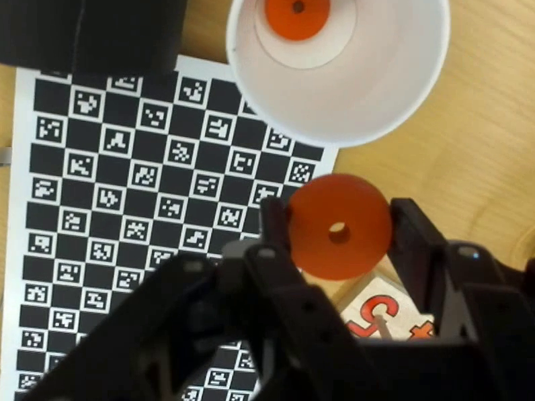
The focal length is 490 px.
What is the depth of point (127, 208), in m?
0.323
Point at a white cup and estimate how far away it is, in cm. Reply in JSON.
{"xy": [388, 86], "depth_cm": 23.1}
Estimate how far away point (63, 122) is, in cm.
29.9
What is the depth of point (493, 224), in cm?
35.0
